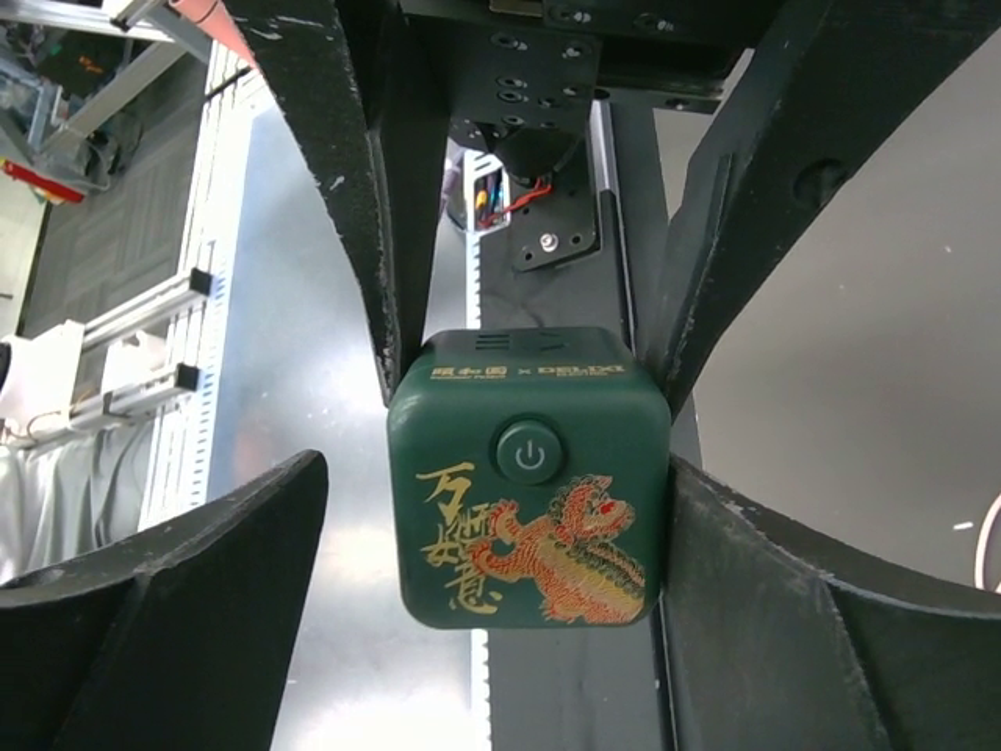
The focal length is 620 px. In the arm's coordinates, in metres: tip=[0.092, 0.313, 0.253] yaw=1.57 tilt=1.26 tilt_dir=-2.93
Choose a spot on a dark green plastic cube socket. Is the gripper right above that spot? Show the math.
Dark green plastic cube socket: at (529, 434)
Where the gripper would land: (485, 463)
Error right in the image ≈ 0.026 m
Error up in the image ≈ -0.001 m
Image right, in the arm's axes = (cos(yaw), sin(yaw)) = (cos(1.57), sin(1.57)) = (0.001, 1.000)
Image up, in the arm's axes = (-sin(yaw), cos(yaw)) = (-1.000, 0.001)
Move = error right · image right + error up · image up = 0.026 · (0.001, 1.000) + (-0.001) · (-1.000, 0.001) = (0.001, 0.026) m
Target = tip + move = (0.092, 0.313) + (0.001, 0.026) = (0.093, 0.339) m
Length of the move = √(0.001² + 0.026²) = 0.026 m
Lined up (within 0.02 m)? 0.026 ≥ 0.02, so no
